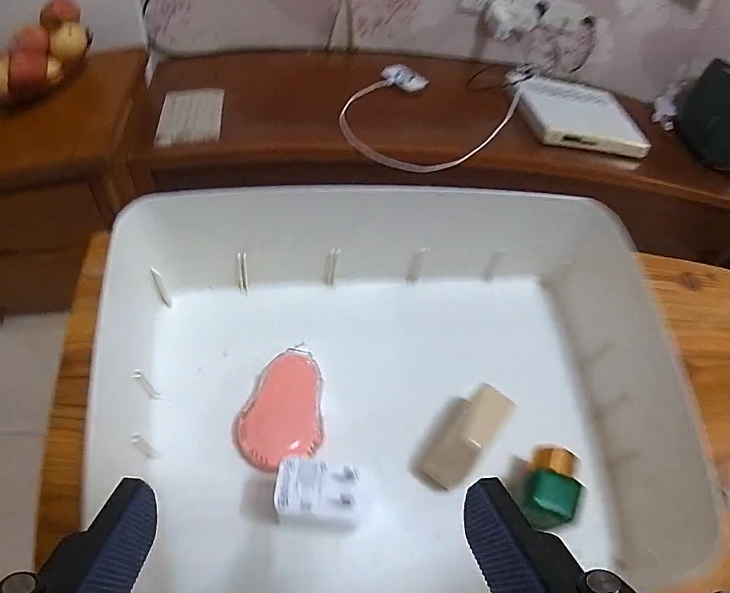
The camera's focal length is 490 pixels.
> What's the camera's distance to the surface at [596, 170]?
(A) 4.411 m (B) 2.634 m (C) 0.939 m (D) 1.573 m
(C) 0.939 m
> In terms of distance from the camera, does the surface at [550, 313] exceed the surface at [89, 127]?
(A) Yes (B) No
(B) No
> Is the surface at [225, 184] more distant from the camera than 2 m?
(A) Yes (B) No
(B) No
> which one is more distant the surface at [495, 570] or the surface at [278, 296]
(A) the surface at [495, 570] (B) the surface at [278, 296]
(B) the surface at [278, 296]
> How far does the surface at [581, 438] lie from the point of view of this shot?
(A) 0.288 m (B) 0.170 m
(A) 0.288 m
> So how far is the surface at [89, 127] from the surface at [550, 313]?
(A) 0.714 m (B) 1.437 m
(A) 0.714 m
